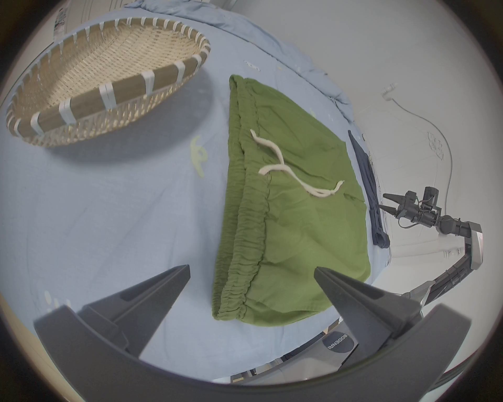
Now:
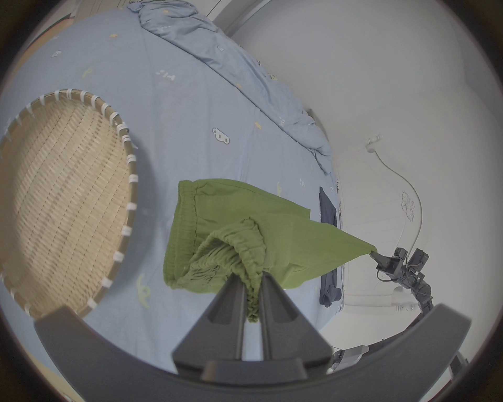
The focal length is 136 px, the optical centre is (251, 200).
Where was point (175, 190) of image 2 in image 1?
[226, 83]
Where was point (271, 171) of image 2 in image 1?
[301, 98]
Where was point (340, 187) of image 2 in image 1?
[366, 138]
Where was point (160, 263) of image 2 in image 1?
[219, 129]
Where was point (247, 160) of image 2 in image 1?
[279, 84]
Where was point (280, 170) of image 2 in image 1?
[309, 101]
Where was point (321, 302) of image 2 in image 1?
[374, 242]
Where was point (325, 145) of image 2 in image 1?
[342, 93]
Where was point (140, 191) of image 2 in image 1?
[196, 79]
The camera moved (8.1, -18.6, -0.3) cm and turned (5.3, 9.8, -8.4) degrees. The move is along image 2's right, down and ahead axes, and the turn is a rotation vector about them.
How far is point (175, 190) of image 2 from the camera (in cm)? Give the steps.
Same point in image 1: (226, 83)
Lens distortion: too large to triangulate
Depth by eye ≈ 21.7 cm
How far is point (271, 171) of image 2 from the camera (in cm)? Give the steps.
Same point in image 1: (301, 98)
Lens distortion: too large to triangulate
Depth by eye ≈ 43.0 cm
